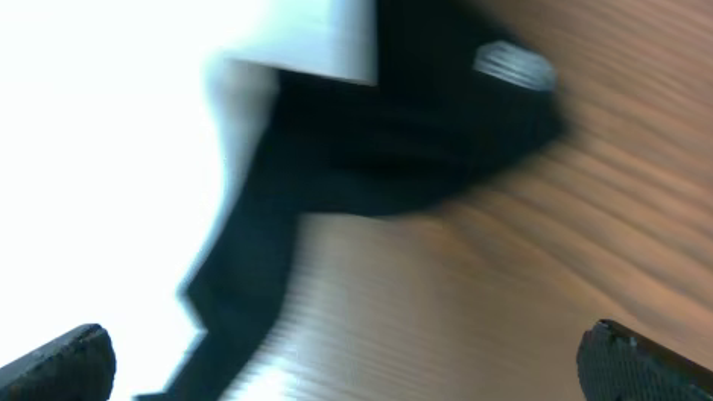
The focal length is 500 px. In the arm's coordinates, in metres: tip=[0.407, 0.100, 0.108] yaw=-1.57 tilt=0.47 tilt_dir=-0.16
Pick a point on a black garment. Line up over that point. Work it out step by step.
Black garment: pixel (370, 149)
Going straight down, the gripper lands at: (324, 253)
Offset right in the image ~ 0.017 m
Offset up in the image ~ 0.044 m
Image right, in the arm's axes = (cos(yaw), sin(yaw)) = (cos(-1.57), sin(-1.57)) = (0.001, -1.000)
Image up, in the arm's axes = (-sin(yaw), cos(yaw)) = (1.000, 0.001)
Move = offset right * image right + offset up * image up = 0.017 * (0.001, -1.000) + 0.044 * (1.000, 0.001) = (0.044, -0.017) m
Goal = tip + move = (0.407, 0.100) + (0.044, -0.017) = (0.451, 0.083) m
Length of the move = sqrt(0.044**2 + (-0.017)**2) = 0.047 m
Lined up to begin with (within 0.02 m)? 0.047 >= 0.02, so no
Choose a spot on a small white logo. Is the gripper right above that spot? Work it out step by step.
Small white logo: pixel (505, 61)
Going straight down, the gripper lands at: (324, 253)
Offset right in the image ~ 0.073 m
Offset up in the image ~ 0.081 m
Image right, in the arm's axes = (cos(yaw), sin(yaw)) = (cos(-1.57), sin(-1.57)) = (0.001, -1.000)
Image up, in the arm's axes = (-sin(yaw), cos(yaw)) = (1.000, 0.001)
Move = offset right * image right + offset up * image up = 0.073 * (0.001, -1.000) + 0.081 * (1.000, 0.001) = (0.081, -0.073) m
Goal = tip + move = (0.407, 0.100) + (0.081, -0.073) = (0.488, 0.027) m
Length of the move = sqrt(0.081**2 + (-0.073)**2) = 0.109 m
Lined up (within 0.02 m)? 0.109 >= 0.02, so no
